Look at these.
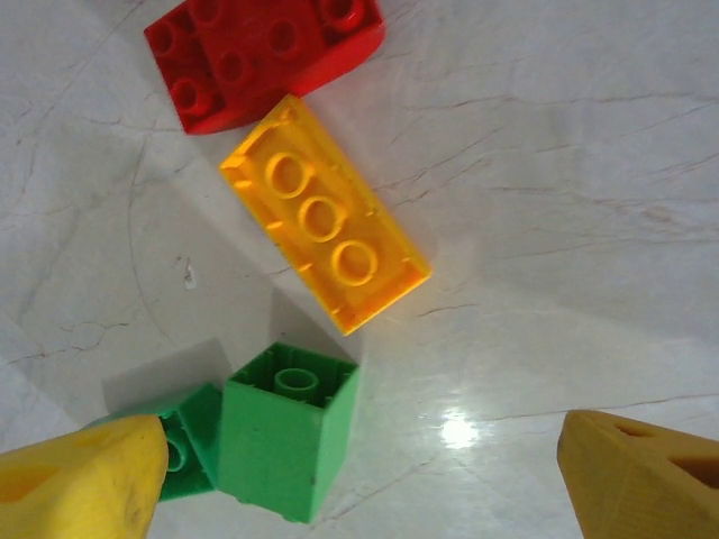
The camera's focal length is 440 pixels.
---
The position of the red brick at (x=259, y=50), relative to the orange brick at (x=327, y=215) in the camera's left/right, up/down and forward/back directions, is 1.7 cm left, 4.1 cm up and 1.5 cm back.
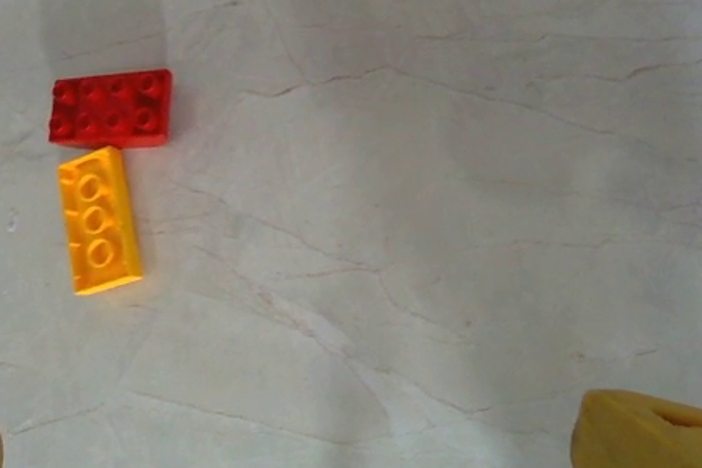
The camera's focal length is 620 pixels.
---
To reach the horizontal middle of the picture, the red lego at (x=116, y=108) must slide right.
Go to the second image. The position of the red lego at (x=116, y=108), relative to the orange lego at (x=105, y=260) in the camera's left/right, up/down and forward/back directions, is 0.5 cm right, 7.0 cm up and 0.0 cm forward.
